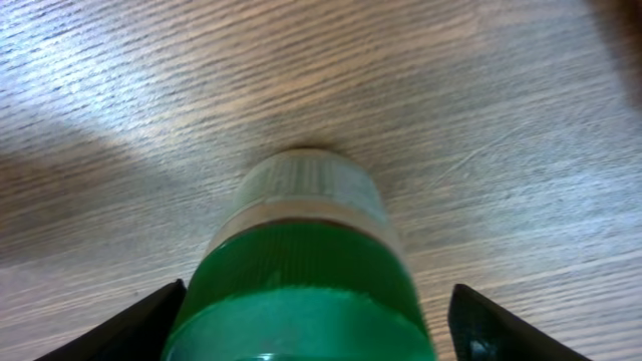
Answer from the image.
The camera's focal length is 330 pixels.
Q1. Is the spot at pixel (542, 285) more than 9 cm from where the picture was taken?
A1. yes

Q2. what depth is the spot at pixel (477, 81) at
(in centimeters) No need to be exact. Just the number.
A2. 13

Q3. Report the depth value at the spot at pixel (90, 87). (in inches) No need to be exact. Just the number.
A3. 5

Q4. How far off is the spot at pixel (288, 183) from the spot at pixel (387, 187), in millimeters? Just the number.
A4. 59

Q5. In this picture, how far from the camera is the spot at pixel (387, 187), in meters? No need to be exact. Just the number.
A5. 0.15

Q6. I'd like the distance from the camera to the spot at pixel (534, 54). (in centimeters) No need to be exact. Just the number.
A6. 12

